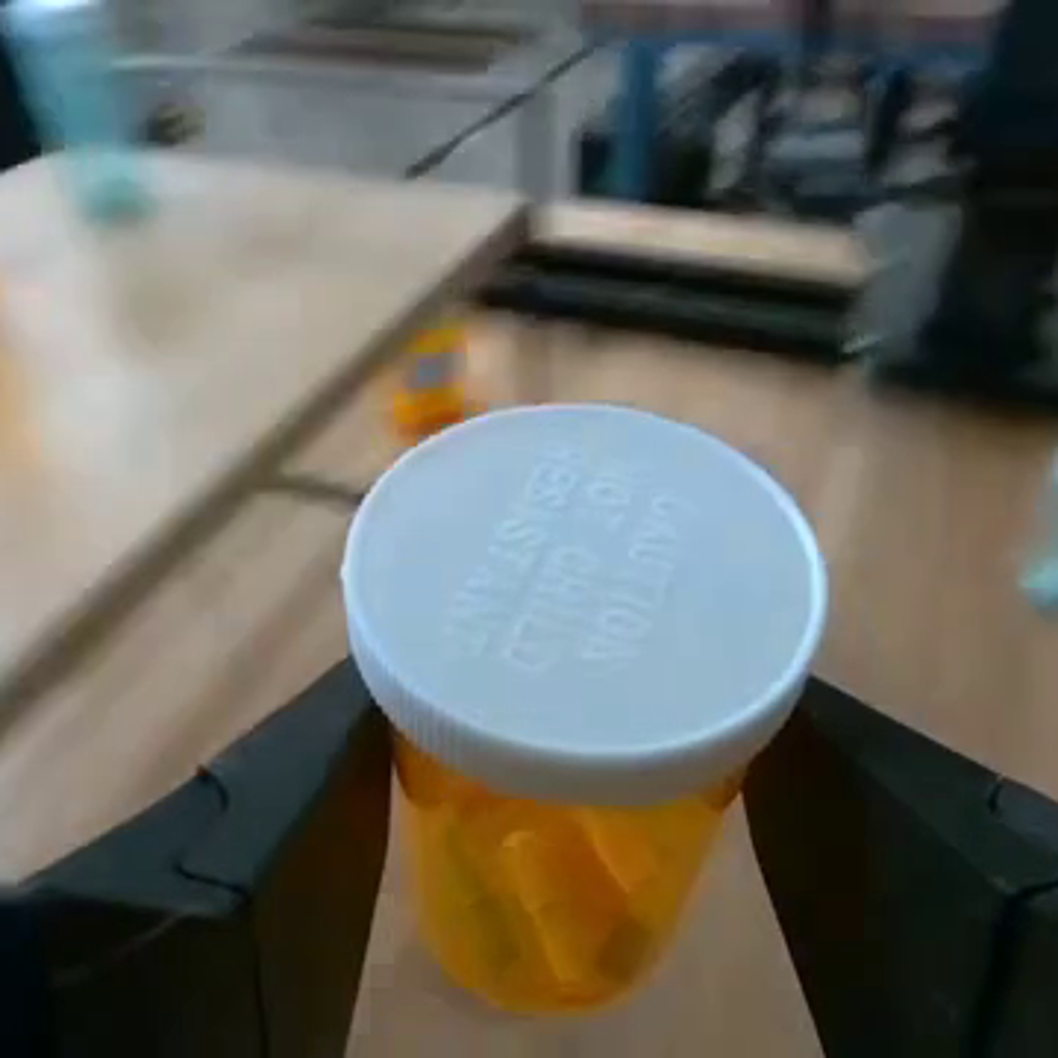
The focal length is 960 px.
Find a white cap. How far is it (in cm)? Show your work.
Position in the image: (589, 571)
Endpoints: (348, 605), (824, 605)
Size in pixels = 824 - 348 = 476 px
Real size: about 4.3 cm
Depth = focal length * real size / size in pixels = 960 * 4.3 / 476 = 8.7 cm
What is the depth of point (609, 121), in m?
1.864
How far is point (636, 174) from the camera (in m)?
1.588
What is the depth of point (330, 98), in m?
3.919
